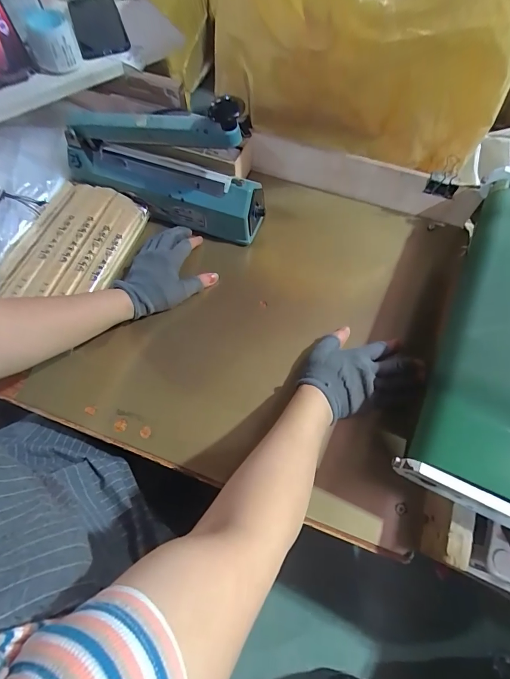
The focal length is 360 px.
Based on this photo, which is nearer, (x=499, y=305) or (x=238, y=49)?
(x=499, y=305)

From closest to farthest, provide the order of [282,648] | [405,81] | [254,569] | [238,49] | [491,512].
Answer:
[254,569]
[491,512]
[405,81]
[238,49]
[282,648]

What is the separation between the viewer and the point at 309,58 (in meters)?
0.427

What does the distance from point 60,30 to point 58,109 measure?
127mm

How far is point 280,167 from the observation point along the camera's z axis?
61.8 cm

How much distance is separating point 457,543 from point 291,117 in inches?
23.72

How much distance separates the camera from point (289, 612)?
0.792 m

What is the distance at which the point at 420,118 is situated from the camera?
1.655ft

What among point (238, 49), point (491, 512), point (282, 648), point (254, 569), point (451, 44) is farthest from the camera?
point (282, 648)

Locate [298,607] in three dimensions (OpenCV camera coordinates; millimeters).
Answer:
(96, 593, 797)

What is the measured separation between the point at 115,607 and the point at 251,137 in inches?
24.00

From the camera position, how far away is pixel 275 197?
600mm

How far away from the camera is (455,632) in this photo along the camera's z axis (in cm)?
76.7

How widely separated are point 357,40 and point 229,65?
0.816 ft

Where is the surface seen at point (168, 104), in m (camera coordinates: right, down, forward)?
(-0.142, -0.385, 0.588)

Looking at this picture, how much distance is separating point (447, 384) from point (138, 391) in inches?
14.73

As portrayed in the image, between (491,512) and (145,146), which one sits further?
(145,146)

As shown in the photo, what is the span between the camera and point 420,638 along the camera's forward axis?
30.45 inches

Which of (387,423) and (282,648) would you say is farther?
(282,648)

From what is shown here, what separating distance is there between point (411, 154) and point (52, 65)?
0.553m

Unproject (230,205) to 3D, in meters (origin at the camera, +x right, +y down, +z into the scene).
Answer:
(-0.035, -0.192, 0.515)

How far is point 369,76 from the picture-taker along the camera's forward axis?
43.7 centimetres

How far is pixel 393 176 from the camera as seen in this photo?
1.813ft
